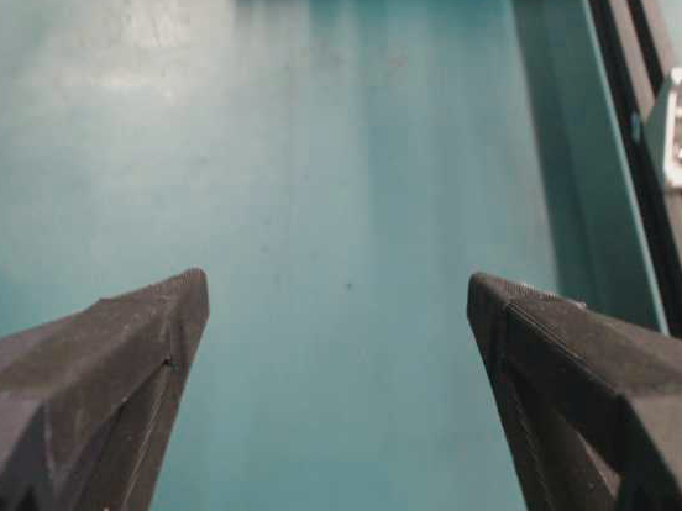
<question>Distance of pixel (x=598, y=109) from the lens (millimeters)?</question>
<answer>Its depth is about 327 mm.</answer>
<question>Distance of pixel (x=350, y=449) from the lens (millimeters)?</question>
<answer>Its depth is about 245 mm.</answer>
<question>Distance of pixel (x=131, y=433) from the lens (millimeters)?</question>
<answer>Its depth is about 120 mm.</answer>
<question>Distance of pixel (x=544, y=280) from the lens (millimeters)?</question>
<answer>Its depth is about 280 mm.</answer>
<question>Distance of pixel (x=498, y=289) from the lens (millimeters)?</question>
<answer>Its depth is about 145 mm.</answer>
<question>Distance of pixel (x=391, y=417) from the lens (millimeters)?</question>
<answer>Its depth is about 251 mm.</answer>
<question>What distance separates pixel (x=246, y=412) from pixel (x=350, y=449) (millimeters)?</question>
<answer>My estimate is 35 mm.</answer>
